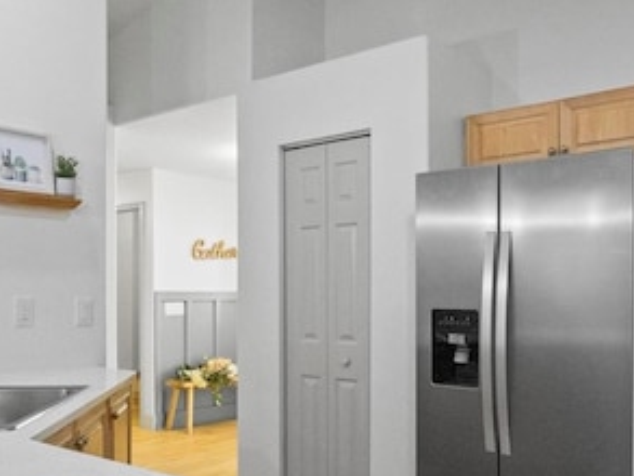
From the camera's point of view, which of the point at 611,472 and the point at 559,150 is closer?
the point at 611,472

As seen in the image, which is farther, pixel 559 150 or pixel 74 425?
pixel 559 150

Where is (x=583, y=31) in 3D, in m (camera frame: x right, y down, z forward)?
(1.26, -0.96, 3.52)

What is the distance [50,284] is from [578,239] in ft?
7.23

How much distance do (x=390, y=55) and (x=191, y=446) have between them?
3.48 metres

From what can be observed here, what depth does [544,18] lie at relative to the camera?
11.9ft

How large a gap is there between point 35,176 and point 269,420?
1682mm

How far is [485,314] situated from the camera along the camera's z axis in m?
2.78

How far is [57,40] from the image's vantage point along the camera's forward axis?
3.32m

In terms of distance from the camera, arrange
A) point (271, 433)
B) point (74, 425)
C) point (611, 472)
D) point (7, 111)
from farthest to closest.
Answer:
point (271, 433) → point (7, 111) → point (611, 472) → point (74, 425)

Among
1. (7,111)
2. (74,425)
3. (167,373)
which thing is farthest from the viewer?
(167,373)

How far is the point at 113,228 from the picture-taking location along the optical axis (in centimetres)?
641

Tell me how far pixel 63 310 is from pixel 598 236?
2.25m

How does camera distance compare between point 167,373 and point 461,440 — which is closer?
point 461,440

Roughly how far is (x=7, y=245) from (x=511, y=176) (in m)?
2.07

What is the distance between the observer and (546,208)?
8.95ft

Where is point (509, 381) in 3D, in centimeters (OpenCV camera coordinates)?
(75, 56, 274)

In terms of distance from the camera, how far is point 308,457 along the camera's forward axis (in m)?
3.69

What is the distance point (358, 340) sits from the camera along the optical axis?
3.52 m

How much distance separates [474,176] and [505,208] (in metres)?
0.19

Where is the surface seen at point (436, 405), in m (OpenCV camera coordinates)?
(0.50, 0.70, 2.96)

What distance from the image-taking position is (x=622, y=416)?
8.16 ft

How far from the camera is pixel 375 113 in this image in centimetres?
349
